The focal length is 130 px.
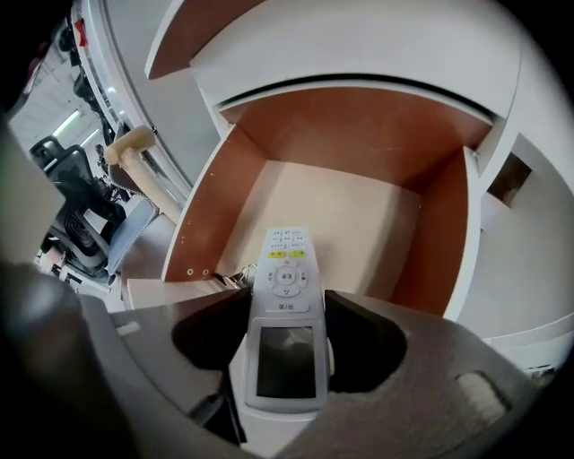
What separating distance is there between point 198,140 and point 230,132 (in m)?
0.432

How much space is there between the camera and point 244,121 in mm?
157

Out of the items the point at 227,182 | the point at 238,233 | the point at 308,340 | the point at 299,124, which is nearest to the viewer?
the point at 308,340

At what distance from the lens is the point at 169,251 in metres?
0.162

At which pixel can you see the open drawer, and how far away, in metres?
(354, 211), 0.166 metres

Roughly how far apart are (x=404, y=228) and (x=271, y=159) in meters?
0.238

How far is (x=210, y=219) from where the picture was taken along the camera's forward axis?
20.0 centimetres

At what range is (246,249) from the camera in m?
0.225

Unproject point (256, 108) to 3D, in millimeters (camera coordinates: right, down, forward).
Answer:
(-35, -138, 127)

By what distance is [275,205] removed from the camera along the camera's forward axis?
21.7 centimetres

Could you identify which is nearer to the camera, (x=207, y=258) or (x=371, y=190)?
(x=371, y=190)

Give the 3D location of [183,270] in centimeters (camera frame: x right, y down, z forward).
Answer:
(-16.9, 7.2, 18.4)

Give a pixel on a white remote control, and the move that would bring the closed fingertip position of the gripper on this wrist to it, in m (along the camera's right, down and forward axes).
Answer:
[285,268], offset (0.006, -0.021, -0.008)

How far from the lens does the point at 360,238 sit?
157 mm

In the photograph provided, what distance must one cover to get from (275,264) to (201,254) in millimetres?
173

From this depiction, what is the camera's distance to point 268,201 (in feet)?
0.738

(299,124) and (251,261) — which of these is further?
(251,261)

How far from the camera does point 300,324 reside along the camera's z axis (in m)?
0.070

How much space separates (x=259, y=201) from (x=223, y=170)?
0.078m
